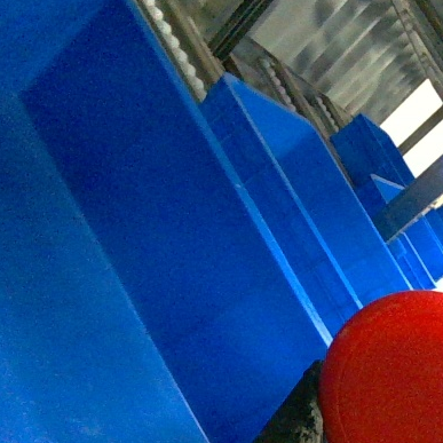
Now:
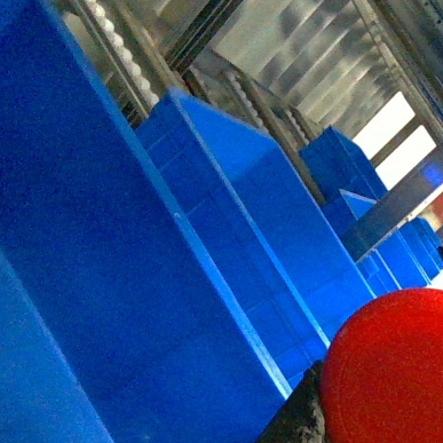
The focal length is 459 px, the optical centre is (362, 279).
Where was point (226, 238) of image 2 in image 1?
[272, 212]
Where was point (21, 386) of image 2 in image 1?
[102, 331]
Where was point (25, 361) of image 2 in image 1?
[105, 311]
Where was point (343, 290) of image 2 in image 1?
[373, 268]
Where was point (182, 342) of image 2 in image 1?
[240, 298]
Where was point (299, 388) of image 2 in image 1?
on the gripper
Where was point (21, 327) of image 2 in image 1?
[100, 282]
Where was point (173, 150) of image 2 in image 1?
[225, 130]
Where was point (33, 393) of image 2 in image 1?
[112, 338]
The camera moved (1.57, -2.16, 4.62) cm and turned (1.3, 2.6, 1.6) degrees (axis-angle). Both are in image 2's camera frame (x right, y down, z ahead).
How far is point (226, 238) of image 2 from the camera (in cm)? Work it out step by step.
Same point in image 1: (272, 212)
Lens distortion: small
Without the rotation = (272, 212) rotated by (-1.3, -2.6, -1.6) degrees = (249, 225)
Shift in x = 249 − 226 = 23 px
Pixels from centre = 249 − 362 = -113 px
Depth = (focal length × move right − pixels from centre × move ahead) / shift = (459 × 1.57 − (-113) × 4.62) / 23 = (720.63 − (-522.06)) / 23 = 1242.69 / 23 = 54.0 cm
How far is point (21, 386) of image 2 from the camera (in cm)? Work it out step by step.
Same point in image 1: (102, 331)
Lens distortion: too large to triangulate
Depth by eye ≈ 36.5 cm
